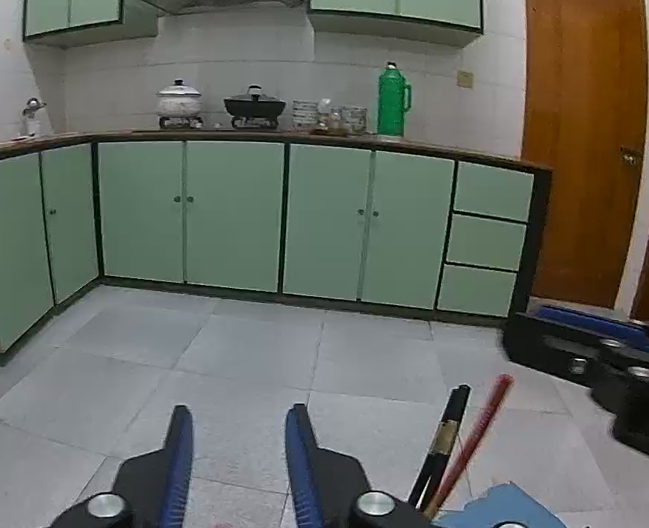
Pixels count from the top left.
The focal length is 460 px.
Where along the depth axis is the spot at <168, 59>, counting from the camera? Approx. 231 centimetres.
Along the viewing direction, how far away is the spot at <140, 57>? Approx. 231 centimetres.
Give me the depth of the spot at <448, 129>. Approx. 236 centimetres.
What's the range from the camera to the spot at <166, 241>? Approx. 209 centimetres.
